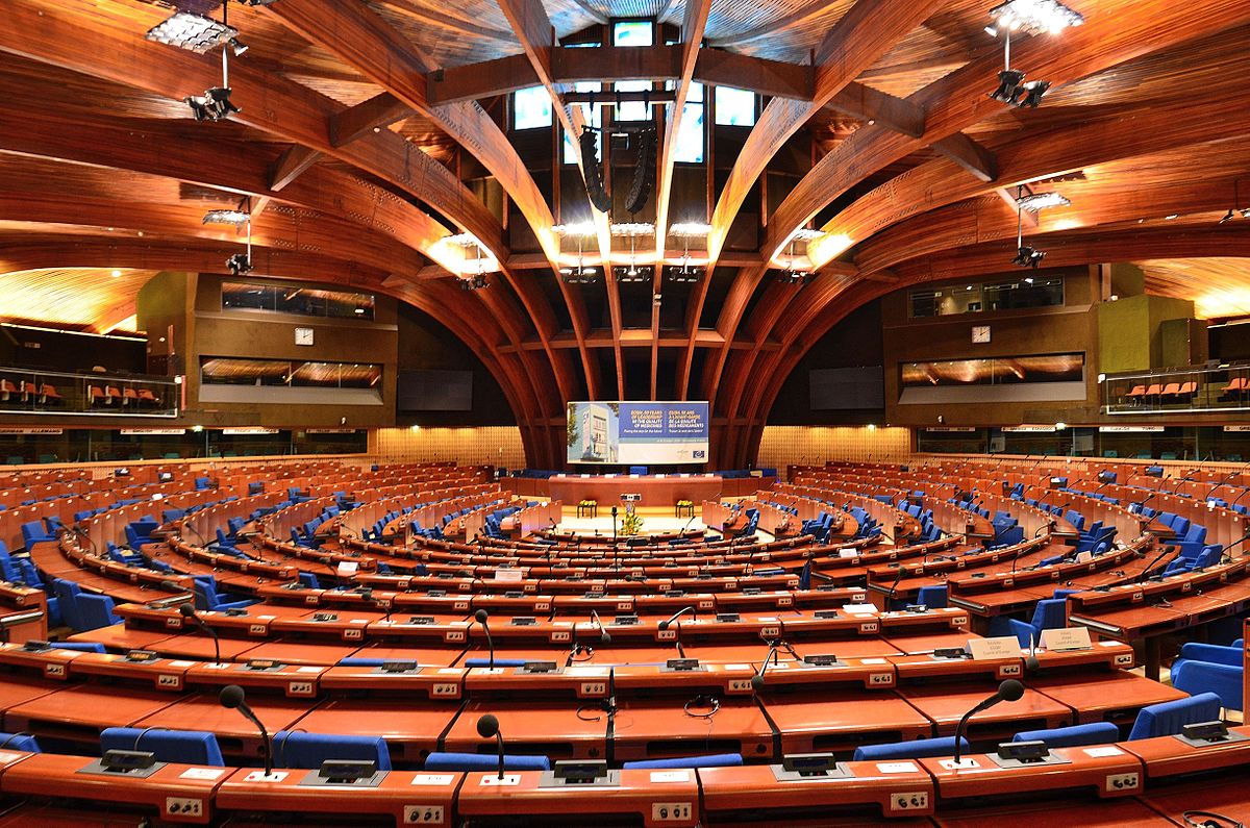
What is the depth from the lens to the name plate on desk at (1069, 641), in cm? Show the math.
Opposite edges: (1040, 642), (1090, 637)
Physical span across the line of sight ~ 34.8 cm
Apparent span = sqrt((1090 - 1040)**2 + (642 - 637)**2) = 50 px
Focal length ~ 670 px
Depth = focal length * physical span / apparent span = 670 * 34.8 / 50 = 466.3 cm
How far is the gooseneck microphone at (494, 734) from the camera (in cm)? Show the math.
Opposite edges: (477, 720), (503, 775)
Physical span across the line of sight ~ 25.7 cm
Apparent span = sqrt((503 - 477)**2 + (775 - 720)**2) = 61 px
Depth = focal length * physical span / apparent span = 670 * 25.7 / 61 = 282.3 cm
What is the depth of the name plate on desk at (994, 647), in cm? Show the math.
Opposite edges: (968, 650), (1020, 647)
Physical span across the line of sight ~ 34.6 cm
Apparent span = sqrt((1020 - 968)**2 + (650 - 647)**2) = 52 px
Depth = focal length * physical span / apparent span = 670 * 34.6 / 52 = 445.8 cm
